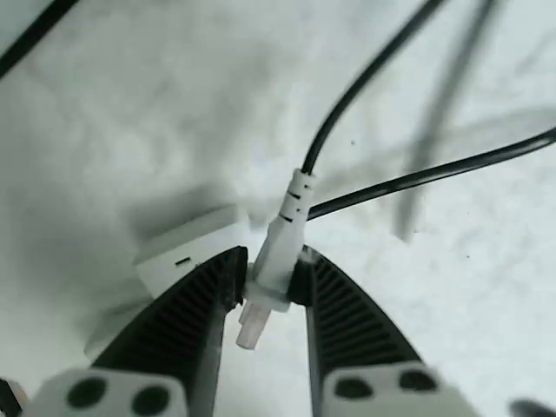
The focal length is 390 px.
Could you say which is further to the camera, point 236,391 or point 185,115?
point 236,391

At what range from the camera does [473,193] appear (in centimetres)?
16.3

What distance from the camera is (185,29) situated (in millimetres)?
141

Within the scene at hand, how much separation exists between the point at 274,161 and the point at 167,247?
54 mm

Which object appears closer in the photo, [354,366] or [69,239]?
[354,366]

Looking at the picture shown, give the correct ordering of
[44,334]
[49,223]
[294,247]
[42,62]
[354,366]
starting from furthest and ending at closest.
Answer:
[44,334], [49,223], [42,62], [294,247], [354,366]

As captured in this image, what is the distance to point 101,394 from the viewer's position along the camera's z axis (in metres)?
0.071

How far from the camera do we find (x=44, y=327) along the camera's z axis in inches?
7.86

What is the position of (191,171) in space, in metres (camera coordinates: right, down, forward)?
(-0.039, -0.015, 0.163)

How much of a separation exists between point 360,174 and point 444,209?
0.040 meters

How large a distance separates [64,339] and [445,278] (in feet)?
0.629

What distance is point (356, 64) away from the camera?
143 millimetres

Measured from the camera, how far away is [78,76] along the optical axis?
0.148 m

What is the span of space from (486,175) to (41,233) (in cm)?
19.3

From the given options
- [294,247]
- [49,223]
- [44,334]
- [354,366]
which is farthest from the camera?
[44,334]

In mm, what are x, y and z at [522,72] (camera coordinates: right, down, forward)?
(86, -50, 143)

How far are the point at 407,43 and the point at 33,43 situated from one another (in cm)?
13.6

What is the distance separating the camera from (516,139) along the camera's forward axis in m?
0.154

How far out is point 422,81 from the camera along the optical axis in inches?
5.71

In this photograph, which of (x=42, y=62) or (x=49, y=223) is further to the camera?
(x=49, y=223)

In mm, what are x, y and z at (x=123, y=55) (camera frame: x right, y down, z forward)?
(-60, -57, 145)

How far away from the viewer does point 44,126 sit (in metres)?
0.156

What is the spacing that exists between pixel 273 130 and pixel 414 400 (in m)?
0.109
